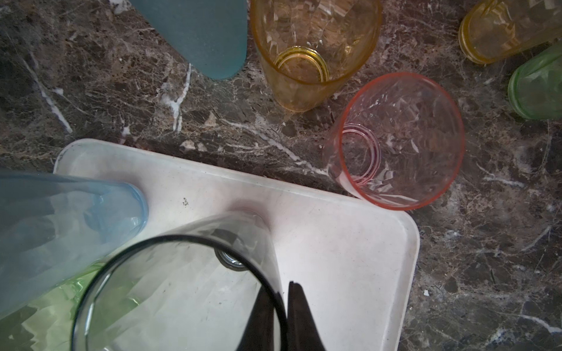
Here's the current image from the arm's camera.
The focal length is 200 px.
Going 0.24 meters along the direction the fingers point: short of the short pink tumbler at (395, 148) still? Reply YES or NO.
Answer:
NO.
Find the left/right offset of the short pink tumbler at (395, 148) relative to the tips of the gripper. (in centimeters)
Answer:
Right by 12.9 centimeters.
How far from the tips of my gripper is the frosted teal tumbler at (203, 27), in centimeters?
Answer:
Approximately 15.2 centimeters.
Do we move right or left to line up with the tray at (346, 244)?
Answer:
Right.
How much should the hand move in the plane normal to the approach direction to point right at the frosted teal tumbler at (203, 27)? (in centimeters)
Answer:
Left by 4.9 centimeters, up by 11.3 centimeters.
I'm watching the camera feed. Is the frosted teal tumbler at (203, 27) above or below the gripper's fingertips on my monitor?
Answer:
Above.
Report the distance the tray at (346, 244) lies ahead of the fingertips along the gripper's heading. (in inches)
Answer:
Approximately 4.1 inches.
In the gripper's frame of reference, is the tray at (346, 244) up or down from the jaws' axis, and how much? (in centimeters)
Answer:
Down by 6.8 centimeters.
